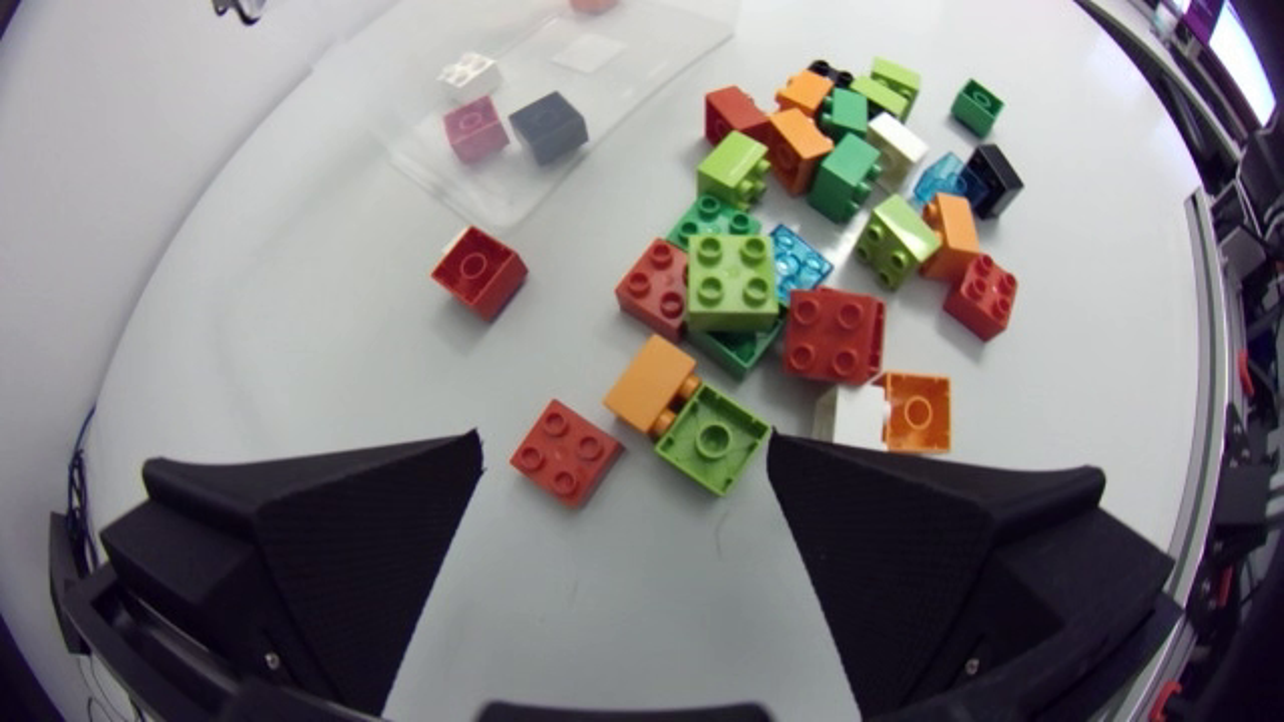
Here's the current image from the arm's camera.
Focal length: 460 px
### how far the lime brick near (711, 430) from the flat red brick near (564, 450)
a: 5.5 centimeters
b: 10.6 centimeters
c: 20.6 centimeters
a

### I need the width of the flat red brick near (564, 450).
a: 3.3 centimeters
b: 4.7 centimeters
a

